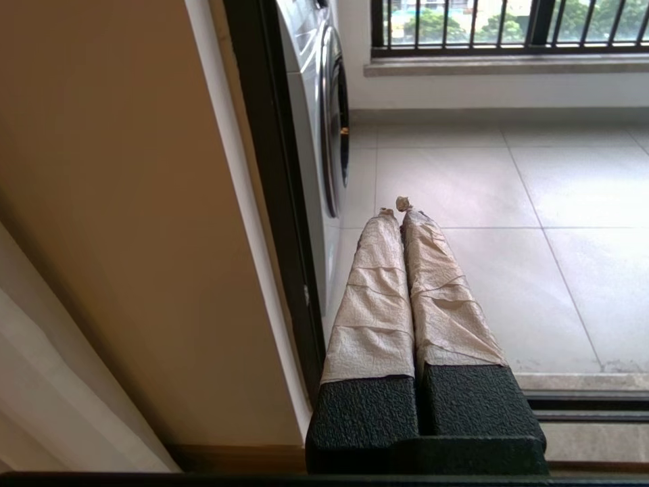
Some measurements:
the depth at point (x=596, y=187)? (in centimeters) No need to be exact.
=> 181 cm
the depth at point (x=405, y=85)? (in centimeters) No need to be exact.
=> 229 cm
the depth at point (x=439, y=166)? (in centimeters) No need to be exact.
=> 200 cm
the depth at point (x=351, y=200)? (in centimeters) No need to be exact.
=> 181 cm
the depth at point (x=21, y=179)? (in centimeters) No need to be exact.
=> 56 cm
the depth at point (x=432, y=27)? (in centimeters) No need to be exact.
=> 227 cm
